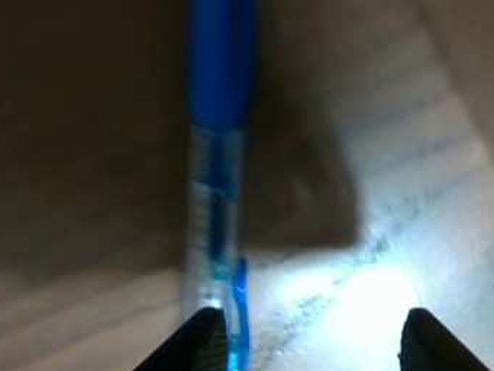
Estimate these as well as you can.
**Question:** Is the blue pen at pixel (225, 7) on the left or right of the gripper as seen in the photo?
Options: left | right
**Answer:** left

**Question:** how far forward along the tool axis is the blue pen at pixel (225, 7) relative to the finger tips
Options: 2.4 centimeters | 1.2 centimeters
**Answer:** 2.4 centimeters

